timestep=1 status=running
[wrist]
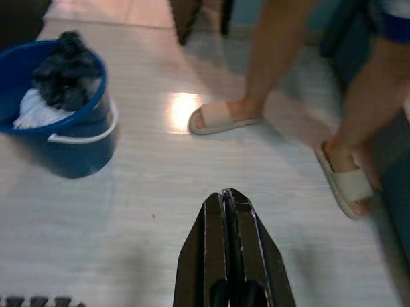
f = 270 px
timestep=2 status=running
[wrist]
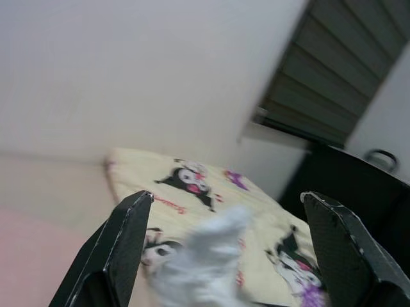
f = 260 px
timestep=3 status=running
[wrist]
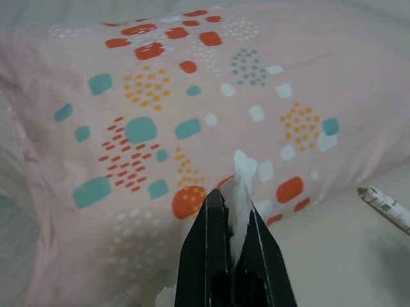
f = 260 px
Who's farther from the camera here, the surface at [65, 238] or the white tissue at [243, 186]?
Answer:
The surface at [65, 238].
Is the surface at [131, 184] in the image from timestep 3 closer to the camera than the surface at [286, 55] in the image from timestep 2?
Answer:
Yes.
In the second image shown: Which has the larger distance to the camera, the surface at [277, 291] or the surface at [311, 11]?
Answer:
The surface at [311, 11].
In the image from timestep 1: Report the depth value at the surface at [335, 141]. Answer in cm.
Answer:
79.4 centimeters.
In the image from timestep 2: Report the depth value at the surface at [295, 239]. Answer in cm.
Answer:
77.6 centimeters.
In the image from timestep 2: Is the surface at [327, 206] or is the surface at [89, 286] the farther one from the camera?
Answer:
The surface at [327, 206].
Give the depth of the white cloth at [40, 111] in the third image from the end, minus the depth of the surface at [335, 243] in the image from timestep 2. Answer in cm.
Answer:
62.3 centimeters.
